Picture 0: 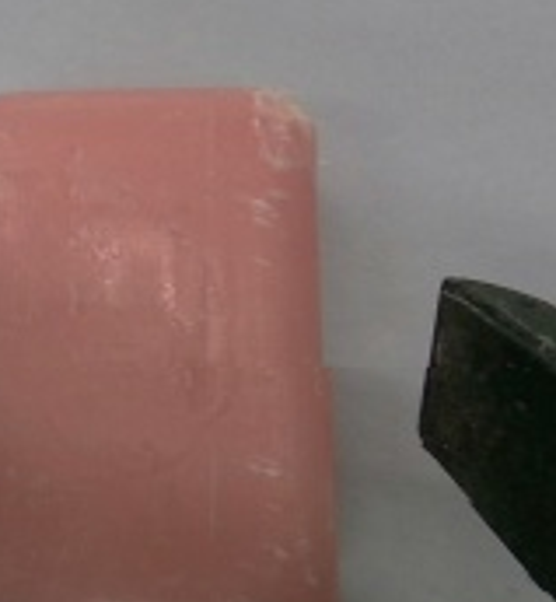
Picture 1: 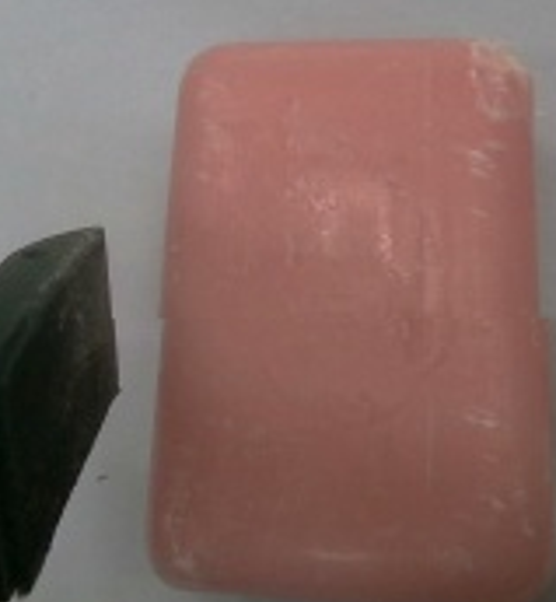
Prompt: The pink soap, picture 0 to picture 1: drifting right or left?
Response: Right

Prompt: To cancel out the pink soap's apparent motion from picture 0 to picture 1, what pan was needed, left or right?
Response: Right

